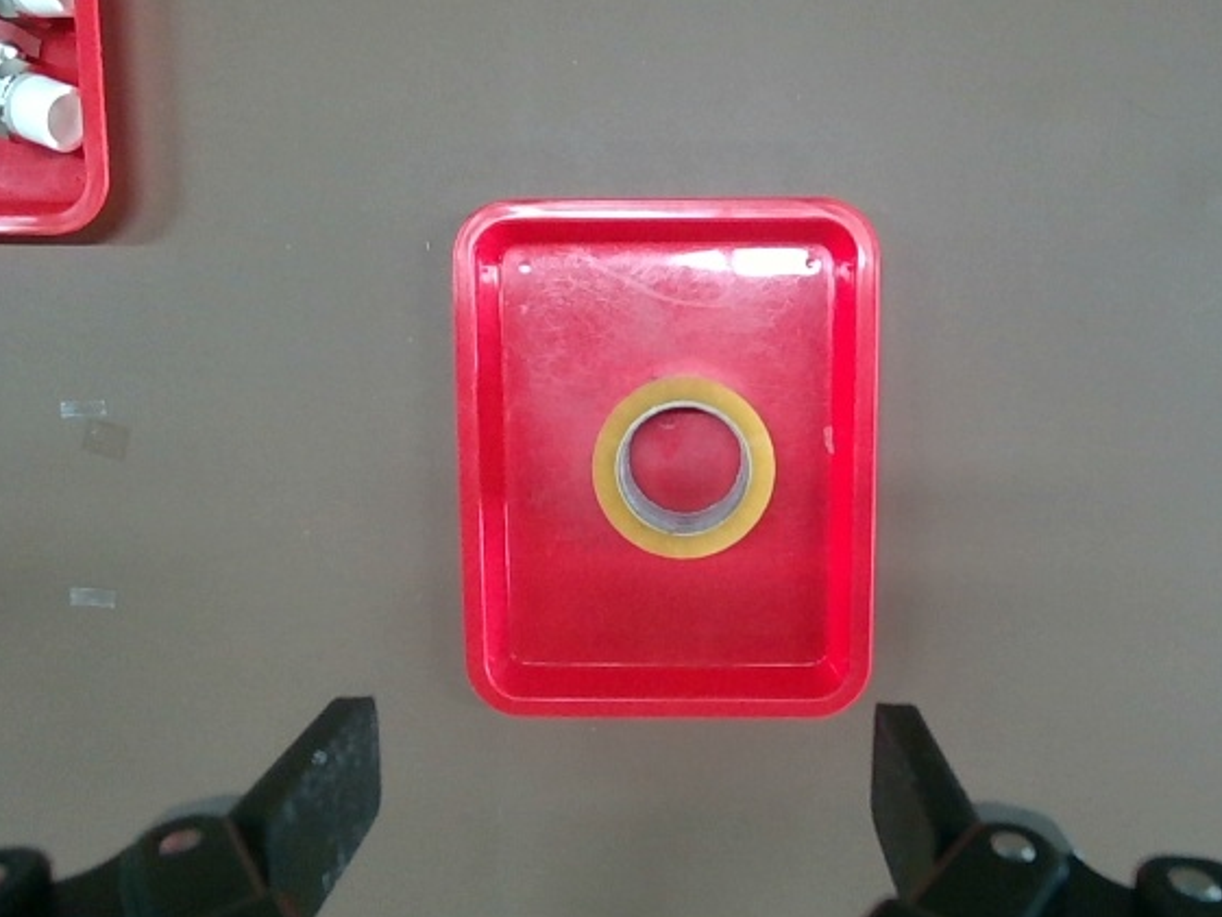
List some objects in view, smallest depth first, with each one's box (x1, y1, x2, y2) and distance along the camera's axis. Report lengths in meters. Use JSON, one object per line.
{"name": "yellow tape roll", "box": [592, 377, 775, 560], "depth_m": 0.517}
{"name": "red plastic tray", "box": [453, 198, 878, 717], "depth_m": 0.556}
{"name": "clear tape piece", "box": [59, 401, 109, 420], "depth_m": 0.569}
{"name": "clear tape piece", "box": [83, 418, 131, 460], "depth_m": 0.571}
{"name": "clear tape piece", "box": [70, 586, 118, 610], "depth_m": 0.582}

